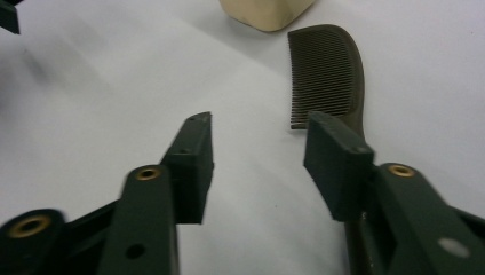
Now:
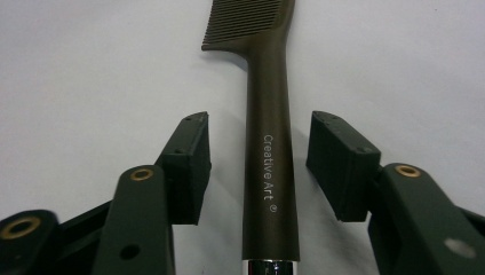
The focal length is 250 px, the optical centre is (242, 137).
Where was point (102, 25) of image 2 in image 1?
[201, 103]
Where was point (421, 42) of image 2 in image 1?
[483, 117]
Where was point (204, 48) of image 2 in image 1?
[291, 126]
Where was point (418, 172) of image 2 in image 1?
on the gripper
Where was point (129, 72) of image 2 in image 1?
[231, 145]
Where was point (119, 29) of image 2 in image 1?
[215, 106]
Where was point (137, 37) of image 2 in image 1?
[231, 113]
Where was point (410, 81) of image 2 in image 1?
[476, 155]
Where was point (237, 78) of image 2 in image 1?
hidden
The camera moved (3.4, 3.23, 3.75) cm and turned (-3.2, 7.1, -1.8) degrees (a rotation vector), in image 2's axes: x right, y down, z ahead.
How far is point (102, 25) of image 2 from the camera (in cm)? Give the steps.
Match in image 1: (201, 103)
Lens distortion: small
Without the rotation = (201, 103) rotated by (3.2, -7.1, 1.8) degrees = (169, 86)
Shift in x = 169 − 102 = 67 px
Pixels from centre = 169 − 242 = -73 px
Depth = (focal length × move right − pixels from centre × move ahead) ÷ shift = (250 × 3.4 − (-73) × 3.75) ÷ 67 = (850 − (-273.75)) ÷ 67 = 1123.75 ÷ 67 = 16.8 cm
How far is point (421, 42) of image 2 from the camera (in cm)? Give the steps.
Match in image 1: (483, 117)
Lens distortion: small
Without the rotation = (483, 117) rotated by (3.2, -7.1, 1.8) degrees = (431, 112)
Shift in y = 112 − 42 = 70 px
Pixels from centre = 112 − 137 = -25 px
Depth = (focal length × move down − pixels from centre × move ahead) ÷ shift = (250 × 3.23 − (-25) × 3.75) ÷ 70 = (807.5 − (-93.75)) ÷ 70 = 901.25 ÷ 70 = 12.9 cm
